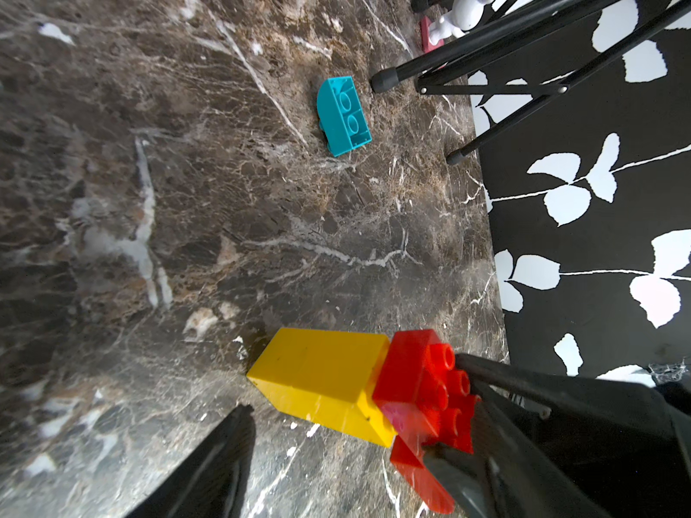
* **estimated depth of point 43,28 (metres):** 0.112
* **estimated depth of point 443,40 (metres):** 0.418
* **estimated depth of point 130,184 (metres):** 0.129
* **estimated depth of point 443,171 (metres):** 0.429
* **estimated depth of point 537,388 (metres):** 0.115
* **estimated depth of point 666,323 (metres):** 0.523
